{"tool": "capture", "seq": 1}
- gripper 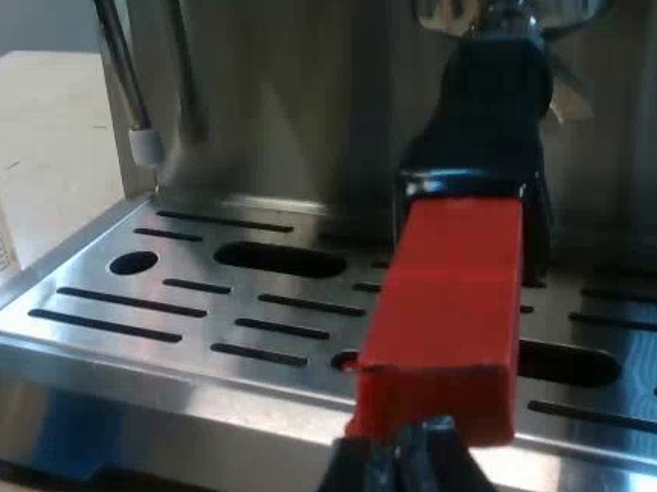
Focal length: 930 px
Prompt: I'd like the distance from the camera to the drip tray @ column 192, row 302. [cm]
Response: Approx. 34.1 centimeters.

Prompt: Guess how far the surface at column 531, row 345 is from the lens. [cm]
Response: Approx. 29.0 centimeters.

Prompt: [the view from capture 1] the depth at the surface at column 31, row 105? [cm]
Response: Approx. 72.9 centimeters.

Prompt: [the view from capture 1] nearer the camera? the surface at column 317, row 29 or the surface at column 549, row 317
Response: The surface at column 549, row 317.

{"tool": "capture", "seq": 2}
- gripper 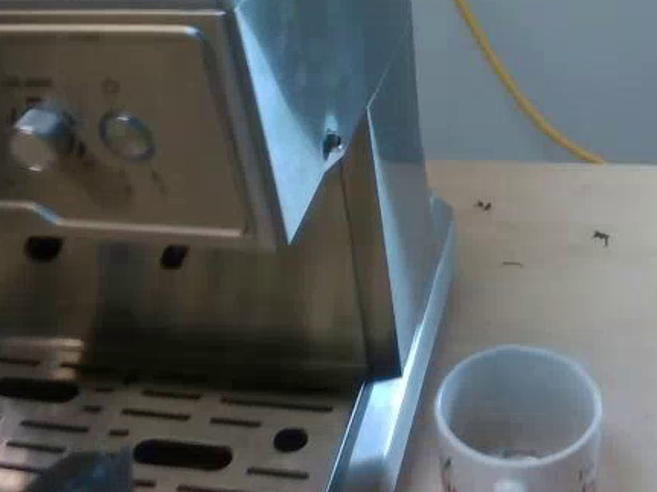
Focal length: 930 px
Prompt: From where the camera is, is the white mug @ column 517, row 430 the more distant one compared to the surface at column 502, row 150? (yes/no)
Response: No.

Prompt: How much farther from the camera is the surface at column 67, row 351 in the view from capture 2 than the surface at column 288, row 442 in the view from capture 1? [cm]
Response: 30.9 centimeters.

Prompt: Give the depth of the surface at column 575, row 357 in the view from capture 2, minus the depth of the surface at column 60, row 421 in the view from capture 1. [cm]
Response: 28.1 centimeters.

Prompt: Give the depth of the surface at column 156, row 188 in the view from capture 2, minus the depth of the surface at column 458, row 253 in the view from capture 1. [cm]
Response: 19.8 centimeters.

